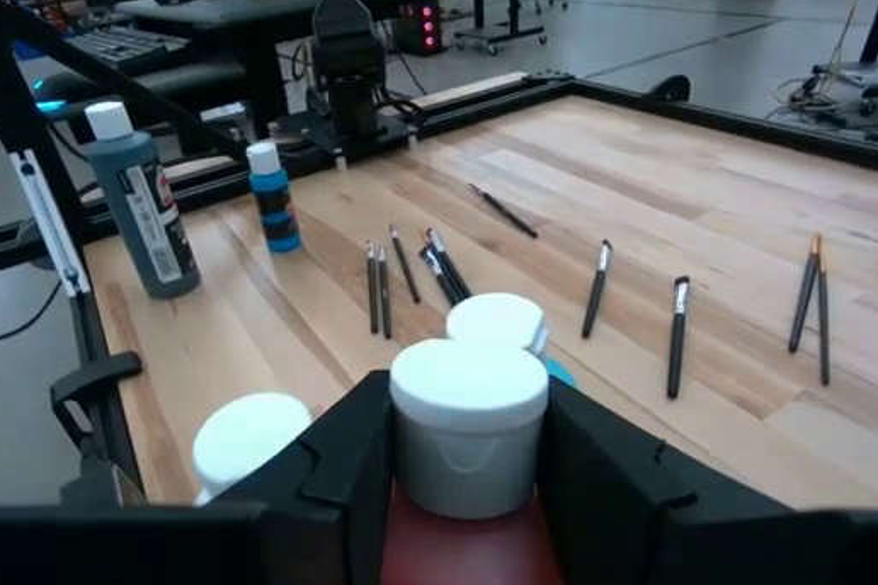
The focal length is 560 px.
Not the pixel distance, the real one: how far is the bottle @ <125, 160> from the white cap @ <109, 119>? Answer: 0.031 m
